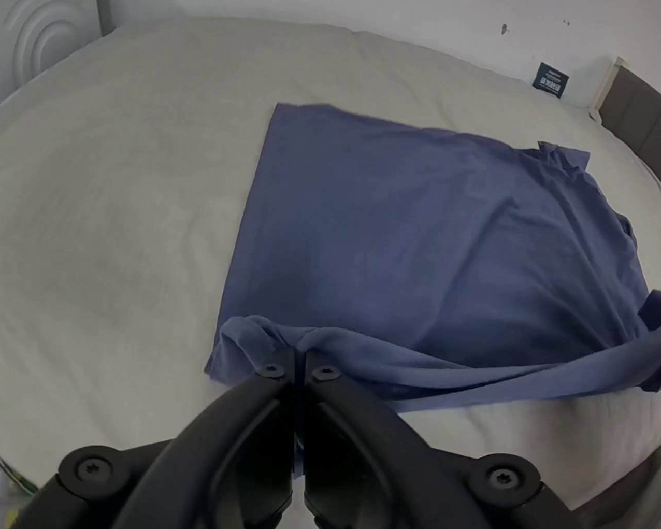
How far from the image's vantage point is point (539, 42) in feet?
2.43

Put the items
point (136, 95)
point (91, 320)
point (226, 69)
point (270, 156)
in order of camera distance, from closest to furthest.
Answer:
point (91, 320) < point (270, 156) < point (136, 95) < point (226, 69)

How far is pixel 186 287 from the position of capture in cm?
21.3

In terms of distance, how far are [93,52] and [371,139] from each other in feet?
2.59

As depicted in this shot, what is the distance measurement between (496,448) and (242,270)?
249 millimetres

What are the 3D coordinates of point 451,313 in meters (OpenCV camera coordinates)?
(0.104, 0.044, 0.241)

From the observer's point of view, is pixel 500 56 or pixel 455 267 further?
pixel 500 56

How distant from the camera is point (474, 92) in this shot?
22.73 inches

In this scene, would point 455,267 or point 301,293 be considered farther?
point 455,267

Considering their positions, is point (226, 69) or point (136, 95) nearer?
point (136, 95)

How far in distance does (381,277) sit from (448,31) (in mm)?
1070

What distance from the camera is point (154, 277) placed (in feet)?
0.69

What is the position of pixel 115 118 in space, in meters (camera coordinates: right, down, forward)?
(-0.308, -0.199, 0.309)

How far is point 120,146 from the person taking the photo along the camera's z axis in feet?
0.92

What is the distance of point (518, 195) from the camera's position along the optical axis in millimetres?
350

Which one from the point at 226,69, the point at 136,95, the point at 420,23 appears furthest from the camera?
the point at 420,23

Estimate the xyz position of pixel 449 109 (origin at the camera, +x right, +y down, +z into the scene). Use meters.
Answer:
(0.228, -0.279, 0.471)

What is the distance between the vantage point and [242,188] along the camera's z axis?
0.28m

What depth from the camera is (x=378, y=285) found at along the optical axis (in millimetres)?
245

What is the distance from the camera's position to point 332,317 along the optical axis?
8.79 inches

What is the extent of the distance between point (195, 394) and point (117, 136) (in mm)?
334

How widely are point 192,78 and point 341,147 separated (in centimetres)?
30.6

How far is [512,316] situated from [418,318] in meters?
0.10
